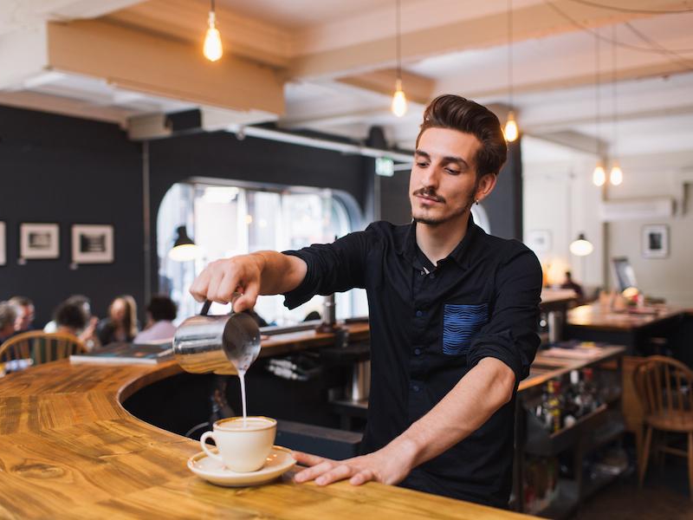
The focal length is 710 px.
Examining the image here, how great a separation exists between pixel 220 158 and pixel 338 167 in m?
2.44

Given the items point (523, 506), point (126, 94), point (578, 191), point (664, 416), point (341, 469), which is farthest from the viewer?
point (578, 191)

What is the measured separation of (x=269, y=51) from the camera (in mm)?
6049

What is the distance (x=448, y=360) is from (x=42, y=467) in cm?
87

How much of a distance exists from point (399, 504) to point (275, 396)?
2395 mm

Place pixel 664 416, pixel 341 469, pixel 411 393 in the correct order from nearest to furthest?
pixel 341 469, pixel 411 393, pixel 664 416

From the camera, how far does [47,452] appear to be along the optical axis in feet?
4.70

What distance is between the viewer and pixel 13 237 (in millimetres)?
6914

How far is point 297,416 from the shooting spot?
353 centimetres

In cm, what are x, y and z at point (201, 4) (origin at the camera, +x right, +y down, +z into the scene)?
(-107, -189, 527)

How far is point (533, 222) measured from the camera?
1417cm

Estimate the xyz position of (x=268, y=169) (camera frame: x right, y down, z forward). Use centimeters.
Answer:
(-105, -122, 958)

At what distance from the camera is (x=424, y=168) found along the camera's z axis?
160cm

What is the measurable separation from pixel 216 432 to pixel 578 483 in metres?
3.50

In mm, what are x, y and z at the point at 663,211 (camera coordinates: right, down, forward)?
(5701, -881, 12799)

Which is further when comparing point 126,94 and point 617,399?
point 126,94

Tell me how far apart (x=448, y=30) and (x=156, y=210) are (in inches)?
170

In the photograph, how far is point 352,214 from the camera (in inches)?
448

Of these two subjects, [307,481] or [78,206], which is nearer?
[307,481]

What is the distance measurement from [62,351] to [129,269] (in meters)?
3.62

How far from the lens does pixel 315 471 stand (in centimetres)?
122

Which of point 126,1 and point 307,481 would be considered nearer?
point 307,481

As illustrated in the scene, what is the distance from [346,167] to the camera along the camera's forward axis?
11.1m
